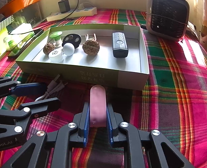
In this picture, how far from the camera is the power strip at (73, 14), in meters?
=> Around 0.368 m.
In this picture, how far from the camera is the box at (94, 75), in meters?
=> Around 0.134 m.
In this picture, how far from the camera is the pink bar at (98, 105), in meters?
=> Around 0.108 m.
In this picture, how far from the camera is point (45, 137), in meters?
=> Around 0.061 m.
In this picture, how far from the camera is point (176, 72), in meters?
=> Around 0.159 m.
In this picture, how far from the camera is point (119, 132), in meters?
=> Around 0.076 m.
